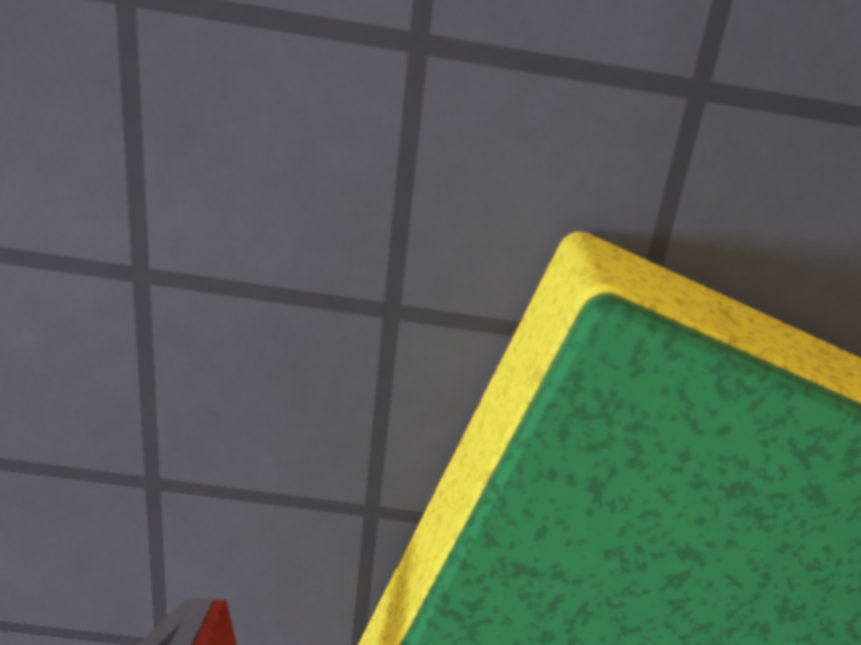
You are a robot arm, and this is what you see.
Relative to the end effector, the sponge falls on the right.
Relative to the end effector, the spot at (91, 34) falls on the left.
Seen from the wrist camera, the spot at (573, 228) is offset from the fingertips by 0.4 cm to the right.
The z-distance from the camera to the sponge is 10.0 cm.
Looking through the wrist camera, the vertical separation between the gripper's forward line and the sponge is 2.7 cm up.
